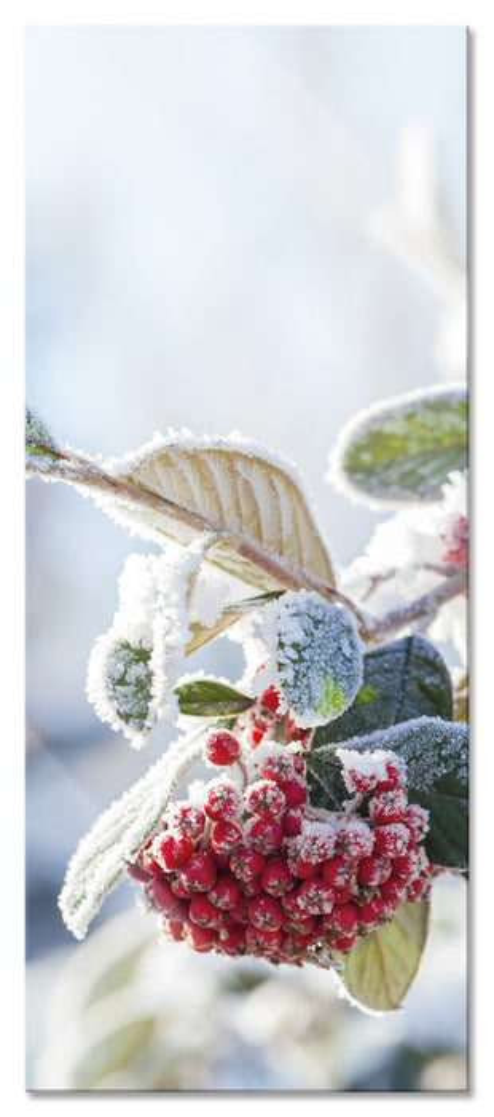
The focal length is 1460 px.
> Give me the range from the camera to the rowan berry bunch at column 282, row 846. (Unit: inches)
About 12.1 in
> Where along the depth axis is the green leaf at column 120, row 836, counting from the camera? (Unit: inches)
About 12.4 in
> How much distance separates the camera from the frost-covered leaf at column 222, row 505? (Unit: inches)
About 12.9 in
